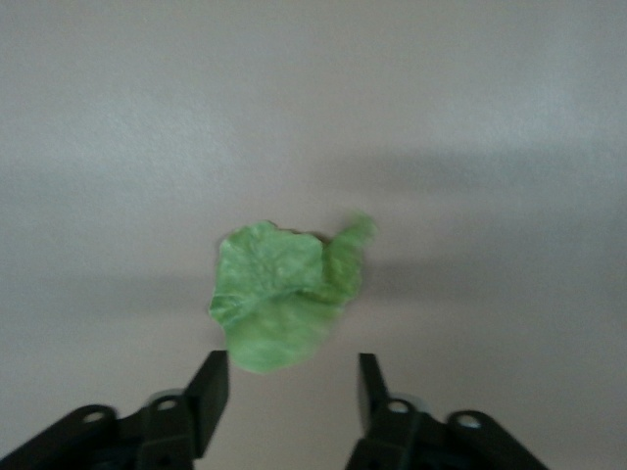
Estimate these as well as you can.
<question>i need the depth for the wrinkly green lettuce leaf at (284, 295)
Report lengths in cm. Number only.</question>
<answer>30.0</answer>
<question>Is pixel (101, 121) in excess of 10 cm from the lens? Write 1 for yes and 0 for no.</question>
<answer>1</answer>
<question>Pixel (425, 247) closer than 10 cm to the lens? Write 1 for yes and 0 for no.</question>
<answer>0</answer>
